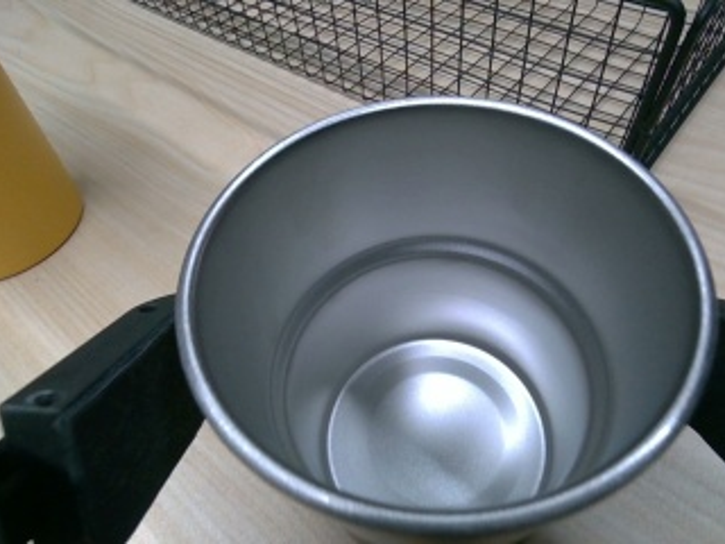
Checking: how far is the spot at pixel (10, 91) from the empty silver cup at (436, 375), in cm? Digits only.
17.0
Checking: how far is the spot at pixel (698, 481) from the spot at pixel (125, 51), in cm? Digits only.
33.9
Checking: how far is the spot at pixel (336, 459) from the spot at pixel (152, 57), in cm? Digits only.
26.5
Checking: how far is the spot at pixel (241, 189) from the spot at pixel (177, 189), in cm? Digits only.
15.2
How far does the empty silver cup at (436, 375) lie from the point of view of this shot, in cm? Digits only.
12.3
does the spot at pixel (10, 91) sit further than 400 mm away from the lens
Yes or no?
no
